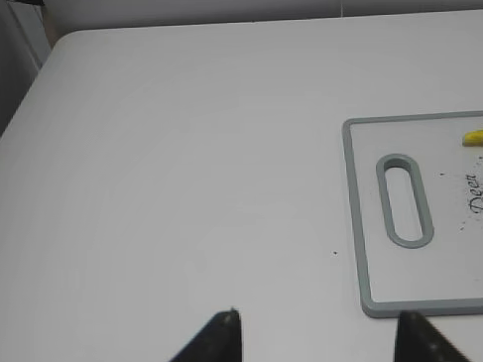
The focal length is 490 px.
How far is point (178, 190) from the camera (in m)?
0.463
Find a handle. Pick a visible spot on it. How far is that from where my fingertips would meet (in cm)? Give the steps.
Where the fingertips would meet: at (318, 350), depth ≈ 12.0 cm
Handle: at (396, 160), depth ≈ 46.9 cm
Forward = object depth - fingertip depth = 46.9 - 12.0 = 34.9 cm
Right of the fingertips ≈ 8.1 cm
Down from the fingertips ≈ -9.0 cm
Straight-line distance = sqrt(forward^2 + right^2 + down^2) = sqrt(34.9^2 + 8.1^2 + (-9.0)^2) = 36.9 cm
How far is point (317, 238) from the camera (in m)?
0.421
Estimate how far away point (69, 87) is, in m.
0.575
